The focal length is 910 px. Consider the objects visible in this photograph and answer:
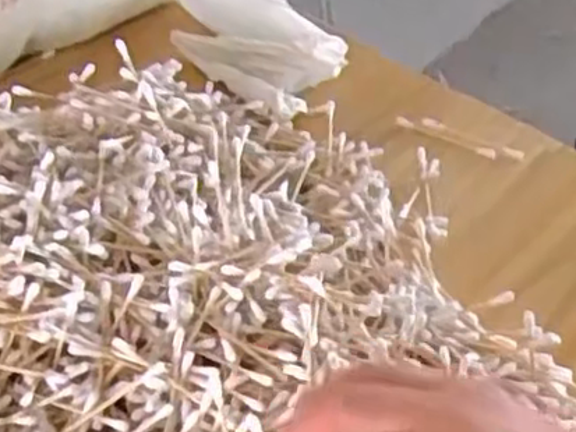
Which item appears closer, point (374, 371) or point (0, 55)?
point (374, 371)

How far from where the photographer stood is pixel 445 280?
0.554 meters

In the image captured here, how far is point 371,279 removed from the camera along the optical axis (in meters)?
0.508

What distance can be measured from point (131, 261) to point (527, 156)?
0.281m

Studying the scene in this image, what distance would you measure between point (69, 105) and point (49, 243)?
12.1 centimetres

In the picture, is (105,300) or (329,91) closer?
(105,300)

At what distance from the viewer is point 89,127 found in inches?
21.50

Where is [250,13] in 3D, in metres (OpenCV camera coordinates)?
(-0.027, -0.147, 0.672)

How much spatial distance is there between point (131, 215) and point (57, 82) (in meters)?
0.201

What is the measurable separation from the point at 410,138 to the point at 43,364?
29.2 cm

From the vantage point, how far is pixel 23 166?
1.757 feet

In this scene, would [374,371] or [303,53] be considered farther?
[303,53]

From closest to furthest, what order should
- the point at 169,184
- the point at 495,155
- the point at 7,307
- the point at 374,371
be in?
the point at 374,371
the point at 7,307
the point at 169,184
the point at 495,155

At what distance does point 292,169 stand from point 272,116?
62 mm

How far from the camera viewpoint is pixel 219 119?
0.578 m

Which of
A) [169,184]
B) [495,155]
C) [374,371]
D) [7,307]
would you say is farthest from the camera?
[495,155]

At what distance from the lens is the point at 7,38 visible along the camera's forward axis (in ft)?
2.021

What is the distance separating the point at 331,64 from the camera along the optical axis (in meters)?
0.646

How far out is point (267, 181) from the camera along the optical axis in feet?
1.859

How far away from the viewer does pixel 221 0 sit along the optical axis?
0.699 m

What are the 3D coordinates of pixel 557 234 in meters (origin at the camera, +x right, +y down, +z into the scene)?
(0.171, 0.012, 0.570)

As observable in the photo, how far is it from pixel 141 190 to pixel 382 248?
0.459 feet

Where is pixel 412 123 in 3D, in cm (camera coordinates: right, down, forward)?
(8.6, -6.4, 63.1)
